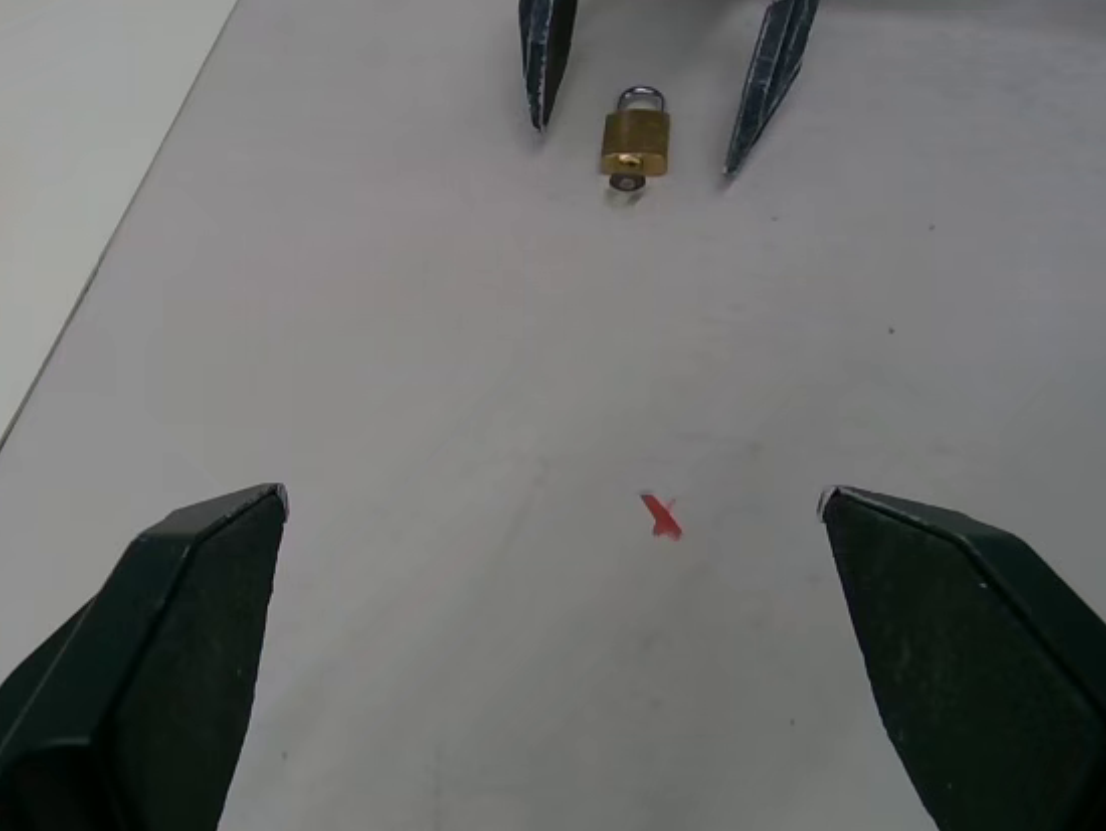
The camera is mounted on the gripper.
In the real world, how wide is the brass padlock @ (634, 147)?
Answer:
2 cm
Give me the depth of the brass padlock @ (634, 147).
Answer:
27 cm
